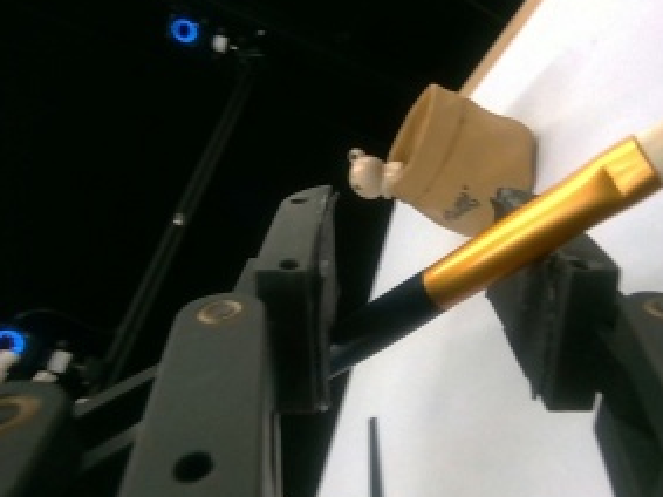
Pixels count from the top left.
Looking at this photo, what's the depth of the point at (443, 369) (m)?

About 0.34 m.

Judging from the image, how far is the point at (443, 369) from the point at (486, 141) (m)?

About 0.15 m.

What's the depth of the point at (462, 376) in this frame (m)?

About 0.31 m.

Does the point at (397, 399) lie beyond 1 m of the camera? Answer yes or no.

No.

